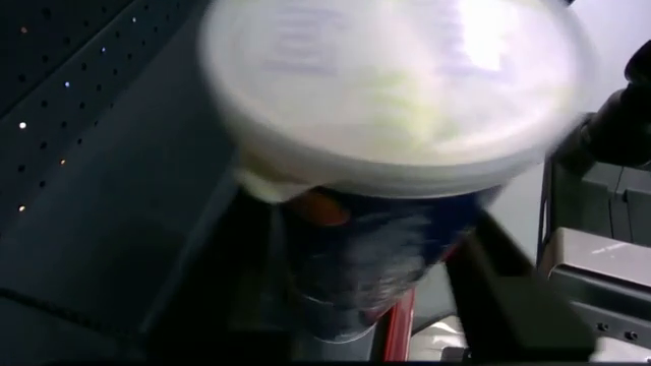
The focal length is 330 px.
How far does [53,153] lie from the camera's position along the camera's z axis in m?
0.291

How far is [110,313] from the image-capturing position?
22.4 cm

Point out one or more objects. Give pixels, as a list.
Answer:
- blue can (396,92)

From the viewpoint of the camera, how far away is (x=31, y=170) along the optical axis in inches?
10.83

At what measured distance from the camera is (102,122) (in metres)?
0.321

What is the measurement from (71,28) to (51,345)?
0.253 m

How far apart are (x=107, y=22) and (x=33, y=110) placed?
113 mm

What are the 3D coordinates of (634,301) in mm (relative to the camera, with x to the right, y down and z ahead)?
(337, 120, 369)

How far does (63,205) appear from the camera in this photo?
0.878 feet

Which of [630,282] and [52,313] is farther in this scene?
[630,282]

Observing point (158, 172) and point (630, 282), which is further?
point (630, 282)

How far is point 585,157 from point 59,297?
59.8 cm

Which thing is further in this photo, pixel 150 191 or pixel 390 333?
pixel 150 191

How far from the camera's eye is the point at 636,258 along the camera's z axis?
0.382 m

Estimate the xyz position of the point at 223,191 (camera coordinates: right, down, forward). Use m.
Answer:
(-0.084, 0.001, 0.278)

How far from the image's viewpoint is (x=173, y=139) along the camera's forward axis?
308 millimetres

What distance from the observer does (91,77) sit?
313 mm

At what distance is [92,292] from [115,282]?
0.015m
